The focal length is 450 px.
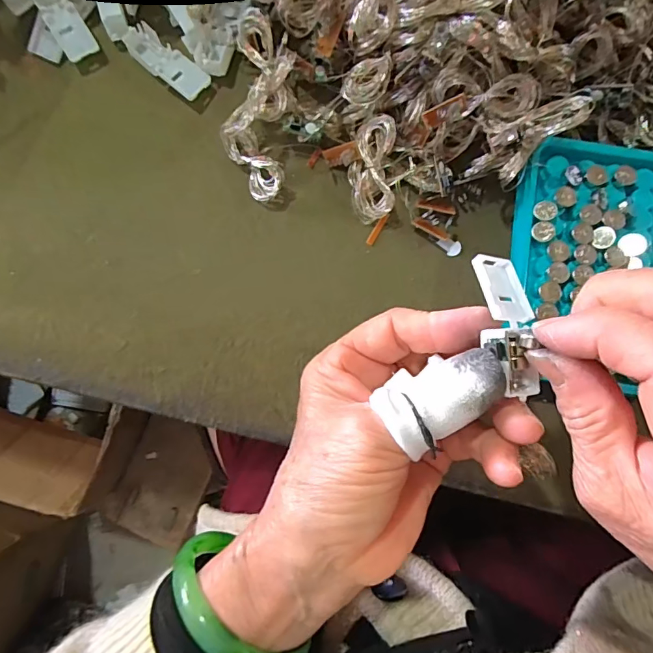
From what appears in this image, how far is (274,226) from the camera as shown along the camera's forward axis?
265mm

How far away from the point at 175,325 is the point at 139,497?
552 millimetres

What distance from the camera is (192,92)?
0.27 meters

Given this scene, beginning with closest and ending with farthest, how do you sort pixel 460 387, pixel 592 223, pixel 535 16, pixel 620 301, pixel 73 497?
pixel 620 301
pixel 460 387
pixel 535 16
pixel 592 223
pixel 73 497

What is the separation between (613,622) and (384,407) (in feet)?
0.74

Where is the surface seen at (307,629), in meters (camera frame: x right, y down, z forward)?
(-0.008, 0.127, 0.190)

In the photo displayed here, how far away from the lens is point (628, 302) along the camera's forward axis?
0.14 metres

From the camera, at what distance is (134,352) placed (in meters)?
0.25

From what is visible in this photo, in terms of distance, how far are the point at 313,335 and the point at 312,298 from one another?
0.02 metres

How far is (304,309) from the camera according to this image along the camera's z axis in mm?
258

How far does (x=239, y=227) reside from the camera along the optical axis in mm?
264

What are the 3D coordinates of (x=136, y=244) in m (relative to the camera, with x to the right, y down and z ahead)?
(-0.110, -0.048, 0.264)

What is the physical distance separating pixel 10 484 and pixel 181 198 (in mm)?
594

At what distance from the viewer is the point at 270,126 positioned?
27.3 centimetres

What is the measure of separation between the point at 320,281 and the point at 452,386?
0.385 feet

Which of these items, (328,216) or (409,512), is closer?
(409,512)

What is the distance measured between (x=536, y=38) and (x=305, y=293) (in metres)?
0.17

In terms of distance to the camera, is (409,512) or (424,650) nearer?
(409,512)

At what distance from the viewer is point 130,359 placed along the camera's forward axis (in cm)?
25.4

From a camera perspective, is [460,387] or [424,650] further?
[424,650]

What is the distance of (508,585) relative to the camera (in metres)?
0.27

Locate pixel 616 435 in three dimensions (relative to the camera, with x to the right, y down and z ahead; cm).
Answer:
(9.6, 3.6, 15.1)

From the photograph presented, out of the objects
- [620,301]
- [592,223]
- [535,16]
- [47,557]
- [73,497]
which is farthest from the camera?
[47,557]
